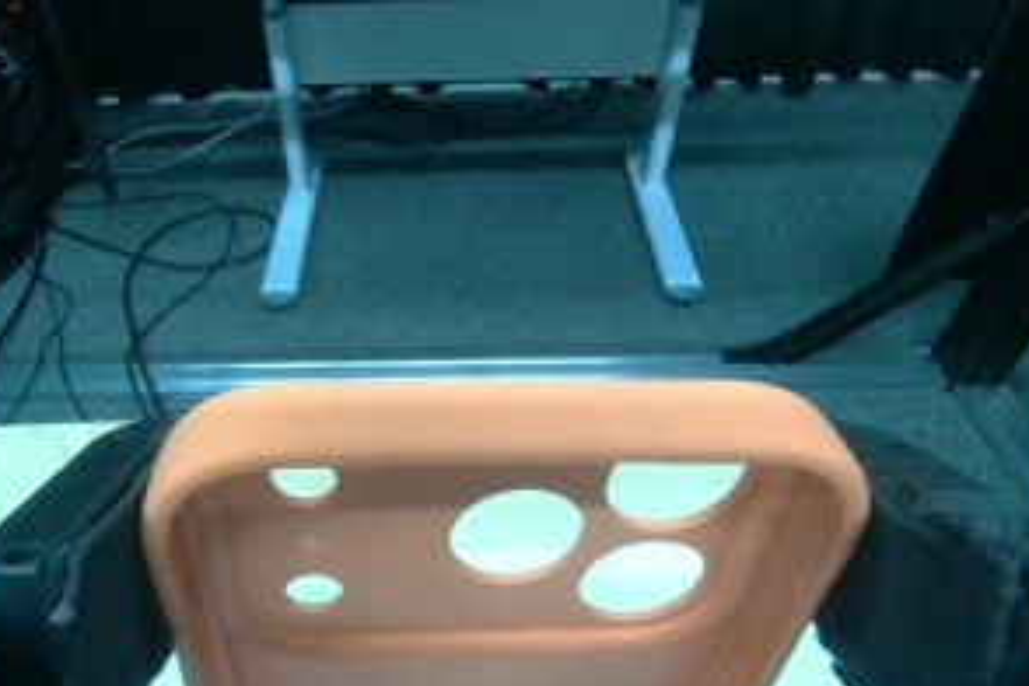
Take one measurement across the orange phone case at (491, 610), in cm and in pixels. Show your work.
True size ≈ 7.0 cm
Edge pixels: (166, 610), (813, 610)
Size in pixels = 813 - 166 = 647 px
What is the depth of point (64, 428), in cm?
39.0
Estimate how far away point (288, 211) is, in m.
1.565
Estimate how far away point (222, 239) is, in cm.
156.9
